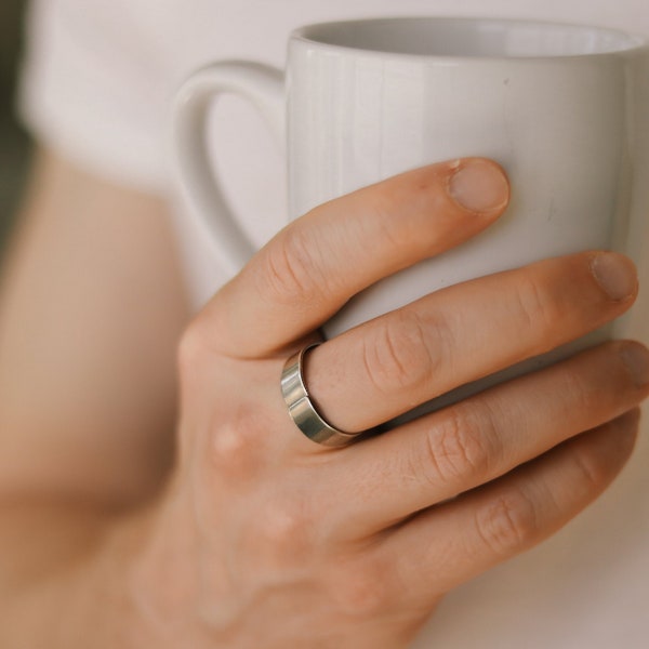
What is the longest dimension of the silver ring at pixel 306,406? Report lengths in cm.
2.2 cm.

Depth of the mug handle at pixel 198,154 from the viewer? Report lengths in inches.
13.8 in.

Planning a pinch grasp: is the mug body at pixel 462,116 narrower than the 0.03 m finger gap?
No.

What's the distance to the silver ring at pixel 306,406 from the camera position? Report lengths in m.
0.304 m.

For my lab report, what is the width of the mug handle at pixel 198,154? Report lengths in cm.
2.9 cm.

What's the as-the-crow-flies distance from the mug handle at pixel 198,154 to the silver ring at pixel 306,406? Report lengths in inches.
3.3 in.

